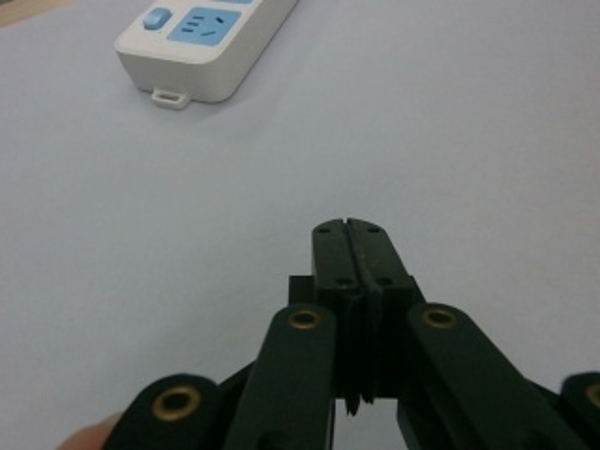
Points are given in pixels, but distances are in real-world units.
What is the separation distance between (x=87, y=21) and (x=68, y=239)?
0.203 m

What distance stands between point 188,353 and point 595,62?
27.0 centimetres

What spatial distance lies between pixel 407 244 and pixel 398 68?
12.4cm

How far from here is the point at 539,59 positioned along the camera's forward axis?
0.778 feet

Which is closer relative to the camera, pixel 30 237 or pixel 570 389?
pixel 570 389

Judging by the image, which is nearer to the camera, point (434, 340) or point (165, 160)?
point (434, 340)

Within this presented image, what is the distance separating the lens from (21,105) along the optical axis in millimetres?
261

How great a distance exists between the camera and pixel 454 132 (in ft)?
0.689

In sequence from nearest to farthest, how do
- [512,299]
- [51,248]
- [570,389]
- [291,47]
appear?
[570,389]
[512,299]
[51,248]
[291,47]

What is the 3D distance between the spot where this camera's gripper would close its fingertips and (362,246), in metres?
0.016

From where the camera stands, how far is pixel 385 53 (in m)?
0.252

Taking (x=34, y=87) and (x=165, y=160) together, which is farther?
(x=34, y=87)

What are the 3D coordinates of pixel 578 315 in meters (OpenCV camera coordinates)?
(0.106, 0.035, 0.151)

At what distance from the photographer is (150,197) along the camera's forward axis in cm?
20.6

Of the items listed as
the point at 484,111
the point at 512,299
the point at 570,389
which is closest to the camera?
the point at 570,389

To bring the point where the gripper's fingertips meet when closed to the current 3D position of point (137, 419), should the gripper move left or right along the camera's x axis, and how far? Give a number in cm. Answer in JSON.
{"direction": "left", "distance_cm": 3.5}

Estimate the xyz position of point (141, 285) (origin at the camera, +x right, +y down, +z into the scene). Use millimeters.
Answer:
(-69, 27, 179)

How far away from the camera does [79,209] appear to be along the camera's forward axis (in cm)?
20.7

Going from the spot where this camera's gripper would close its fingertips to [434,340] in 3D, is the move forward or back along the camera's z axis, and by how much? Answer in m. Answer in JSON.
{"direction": "back", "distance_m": 0.047}

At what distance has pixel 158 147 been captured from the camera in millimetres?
226

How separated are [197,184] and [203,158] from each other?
0.059 ft

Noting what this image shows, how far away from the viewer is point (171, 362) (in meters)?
0.159

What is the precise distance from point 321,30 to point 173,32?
9.7cm

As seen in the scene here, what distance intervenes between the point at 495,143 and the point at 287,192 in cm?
10.9

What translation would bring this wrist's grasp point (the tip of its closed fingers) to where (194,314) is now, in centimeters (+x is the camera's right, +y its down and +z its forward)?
(-5.8, 3.0, 5.7)

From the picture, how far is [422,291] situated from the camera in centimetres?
16.4

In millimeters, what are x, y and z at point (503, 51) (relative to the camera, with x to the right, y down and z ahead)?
(125, -107, 244)
